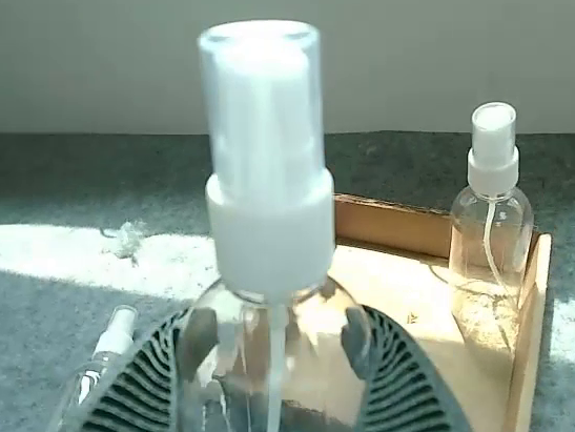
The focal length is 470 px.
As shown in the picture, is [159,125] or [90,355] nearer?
[90,355]

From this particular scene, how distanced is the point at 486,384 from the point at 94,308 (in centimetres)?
28.3

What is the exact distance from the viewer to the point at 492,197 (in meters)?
0.228

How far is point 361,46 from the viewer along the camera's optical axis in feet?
1.347

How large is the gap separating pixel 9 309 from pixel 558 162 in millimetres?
462

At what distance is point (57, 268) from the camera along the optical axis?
411 millimetres

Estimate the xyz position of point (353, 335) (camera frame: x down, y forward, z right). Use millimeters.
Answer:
(26, 101, 14)

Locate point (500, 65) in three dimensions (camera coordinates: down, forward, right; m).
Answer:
(-0.123, 0.389, 0.175)

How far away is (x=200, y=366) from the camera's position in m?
0.099

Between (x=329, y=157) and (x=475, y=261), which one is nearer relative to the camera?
(x=475, y=261)

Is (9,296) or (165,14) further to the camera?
(165,14)

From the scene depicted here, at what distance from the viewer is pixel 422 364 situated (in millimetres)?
95

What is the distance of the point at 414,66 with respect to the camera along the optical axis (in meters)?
0.410

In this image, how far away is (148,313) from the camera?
13.96 inches

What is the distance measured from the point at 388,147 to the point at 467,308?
0.190 m

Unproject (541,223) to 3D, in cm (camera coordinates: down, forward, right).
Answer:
(0.5, 34.4, 18.6)

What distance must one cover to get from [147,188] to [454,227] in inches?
12.36

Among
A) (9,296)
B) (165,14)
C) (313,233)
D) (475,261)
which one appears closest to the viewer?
(313,233)

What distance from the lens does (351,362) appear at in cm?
9.9

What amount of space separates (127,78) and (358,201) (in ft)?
1.006

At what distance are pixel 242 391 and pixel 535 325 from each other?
20.4cm

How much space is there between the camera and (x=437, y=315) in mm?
303

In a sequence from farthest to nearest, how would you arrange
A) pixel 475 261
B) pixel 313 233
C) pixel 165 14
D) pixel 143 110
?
1. pixel 143 110
2. pixel 165 14
3. pixel 475 261
4. pixel 313 233
